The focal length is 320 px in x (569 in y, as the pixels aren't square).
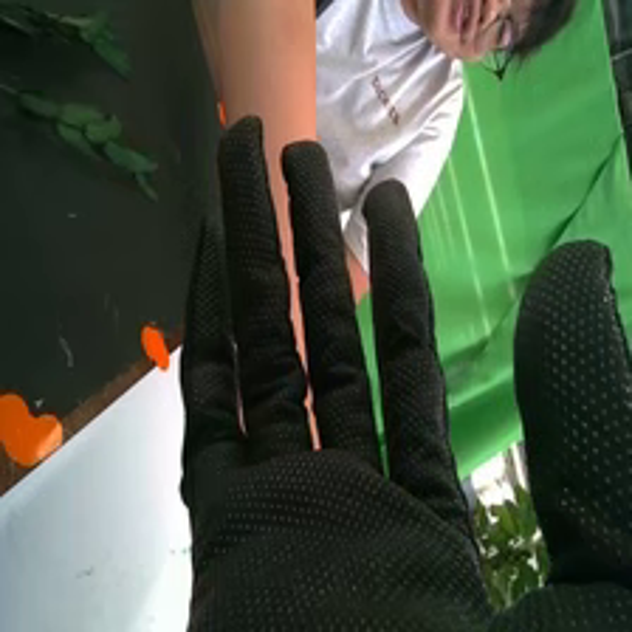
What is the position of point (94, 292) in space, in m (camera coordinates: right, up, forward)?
(-0.131, 0.007, 0.185)

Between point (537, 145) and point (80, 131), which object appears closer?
point (80, 131)

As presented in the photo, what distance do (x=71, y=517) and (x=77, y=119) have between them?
133 millimetres

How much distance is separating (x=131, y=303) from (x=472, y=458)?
5.459 feet

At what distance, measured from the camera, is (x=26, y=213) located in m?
0.160

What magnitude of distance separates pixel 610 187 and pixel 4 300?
1.681 metres

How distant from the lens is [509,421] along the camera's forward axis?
1.514 metres

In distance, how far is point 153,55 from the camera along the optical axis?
292mm

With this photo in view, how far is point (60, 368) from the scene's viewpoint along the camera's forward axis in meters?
0.159

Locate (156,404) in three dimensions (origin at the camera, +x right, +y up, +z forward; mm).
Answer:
(-107, -34, 209)

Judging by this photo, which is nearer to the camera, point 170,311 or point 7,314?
point 7,314

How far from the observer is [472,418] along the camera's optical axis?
5.060 feet

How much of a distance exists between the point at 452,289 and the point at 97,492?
1.497m

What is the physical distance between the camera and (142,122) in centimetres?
25.7

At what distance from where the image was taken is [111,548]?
6.40 inches

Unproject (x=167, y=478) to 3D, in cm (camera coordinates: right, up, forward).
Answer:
(-9.7, -5.9, 20.4)

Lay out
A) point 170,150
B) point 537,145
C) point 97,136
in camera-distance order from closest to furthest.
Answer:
point 97,136 → point 170,150 → point 537,145

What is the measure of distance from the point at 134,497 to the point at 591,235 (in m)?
1.639

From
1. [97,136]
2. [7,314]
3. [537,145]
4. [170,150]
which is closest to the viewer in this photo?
[7,314]

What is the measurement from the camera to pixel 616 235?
124.1 cm

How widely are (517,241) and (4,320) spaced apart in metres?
1.598

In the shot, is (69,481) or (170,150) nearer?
(69,481)

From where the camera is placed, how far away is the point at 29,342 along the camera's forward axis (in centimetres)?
14.9
